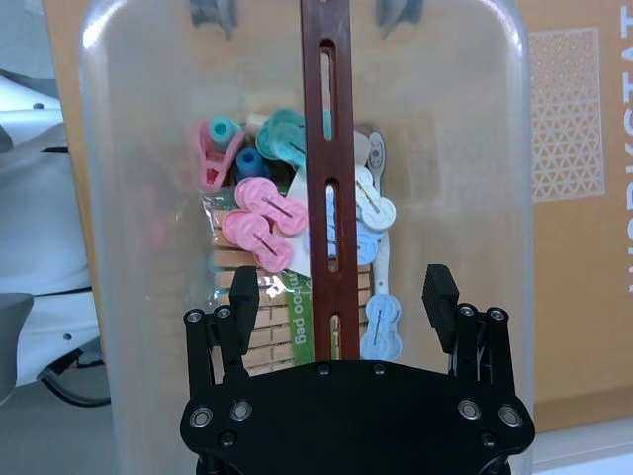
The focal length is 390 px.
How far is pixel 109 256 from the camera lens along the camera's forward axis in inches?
6.25

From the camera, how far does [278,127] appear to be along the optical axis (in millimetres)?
270

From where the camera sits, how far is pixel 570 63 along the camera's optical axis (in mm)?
342

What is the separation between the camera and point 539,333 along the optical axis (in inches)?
14.20

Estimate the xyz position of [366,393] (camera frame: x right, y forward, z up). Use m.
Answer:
(0.015, 0.114, -0.046)

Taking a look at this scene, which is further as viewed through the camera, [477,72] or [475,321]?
[477,72]

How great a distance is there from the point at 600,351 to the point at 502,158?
30.1 centimetres

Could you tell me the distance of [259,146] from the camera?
0.28 meters

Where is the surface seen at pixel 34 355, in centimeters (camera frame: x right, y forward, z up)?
(-40.4, 55.3, -16.9)

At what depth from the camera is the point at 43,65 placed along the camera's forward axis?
79.3 cm

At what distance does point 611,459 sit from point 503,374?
0.32 m

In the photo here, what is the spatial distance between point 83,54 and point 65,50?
7.81 inches

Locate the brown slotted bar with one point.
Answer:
(325, 119)

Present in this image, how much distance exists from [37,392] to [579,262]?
977mm

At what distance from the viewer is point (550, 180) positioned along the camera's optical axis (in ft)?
1.14

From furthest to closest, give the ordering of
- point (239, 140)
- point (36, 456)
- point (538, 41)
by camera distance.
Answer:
point (36, 456) → point (538, 41) → point (239, 140)

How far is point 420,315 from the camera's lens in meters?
0.34

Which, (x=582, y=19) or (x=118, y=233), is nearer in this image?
(x=118, y=233)
